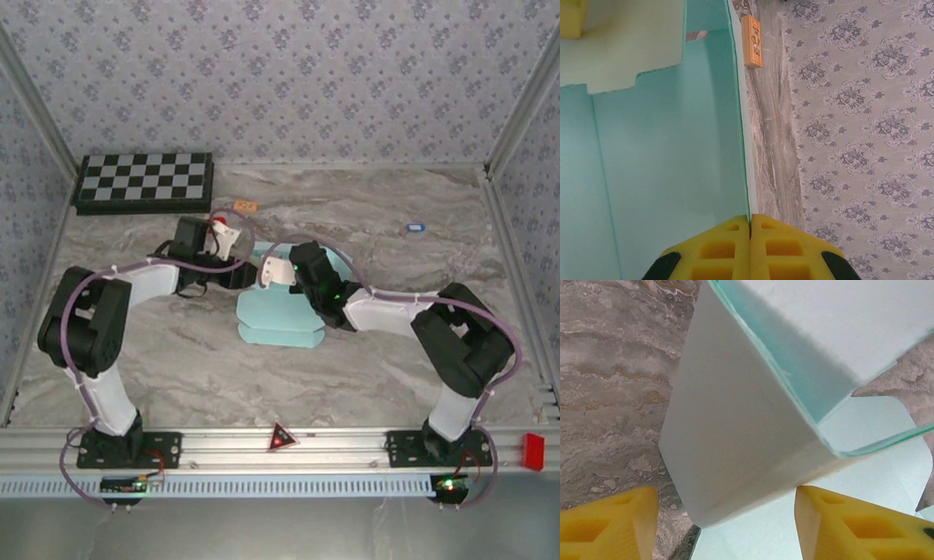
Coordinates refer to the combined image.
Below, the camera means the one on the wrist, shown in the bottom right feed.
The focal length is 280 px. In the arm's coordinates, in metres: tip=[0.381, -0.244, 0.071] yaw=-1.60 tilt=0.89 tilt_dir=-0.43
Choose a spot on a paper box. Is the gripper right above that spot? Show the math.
Paper box: at (739, 440)
Where the gripper would land: (717, 502)
Gap right in the picture ≈ -0.008 m (measured in the arm's xy plane; from this camera angle, the point appears right of the landing spot)
Gap up in the picture ≈ 0.015 m
Picture right, in the arm's axes = (cos(yaw), sin(yaw)) = (cos(-1.60), sin(-1.60)) = (-0.029, -1.000)
Picture up, in the arm's axes = (-sin(yaw), cos(yaw)) = (1.000, -0.029)
Move = gap right * picture right + gap up * picture up = -0.008 * (-0.029, -1.000) + 0.015 * (1.000, -0.029) = (0.015, 0.008) m
New position = tip + move = (0.381, -0.244) + (0.015, 0.008) = (0.396, -0.236) m
Length of the move = sqrt(0.015^2 + 0.008^2) = 0.017 m
Lined up (within 0.02 m)? 0.017 < 0.02, so yes
